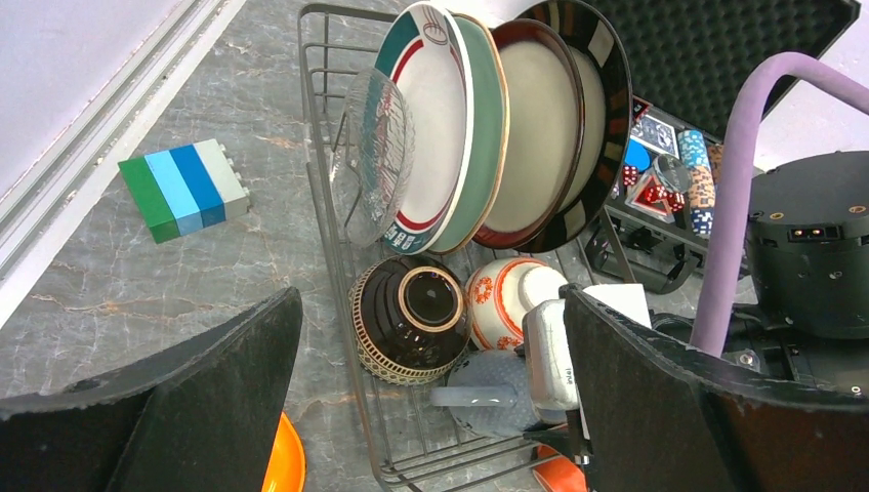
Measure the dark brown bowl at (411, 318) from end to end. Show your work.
Physical span ≈ 10.1 cm
Edges: (401, 256), (421, 383)
Span in pixels = √((421 - 401)² + (383 - 256)²) = 129 px
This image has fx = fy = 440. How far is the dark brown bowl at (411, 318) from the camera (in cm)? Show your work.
Depth = focal length × physical span / span in pixels = 440 × 10.1 / 129 = 34.4 cm
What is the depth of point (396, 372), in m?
0.336
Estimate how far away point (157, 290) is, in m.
0.350
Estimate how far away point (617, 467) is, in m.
0.106
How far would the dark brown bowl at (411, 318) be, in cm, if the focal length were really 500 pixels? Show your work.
Depth = focal length × physical span / span in pixels = 500 × 10.1 / 129 = 39.1 cm
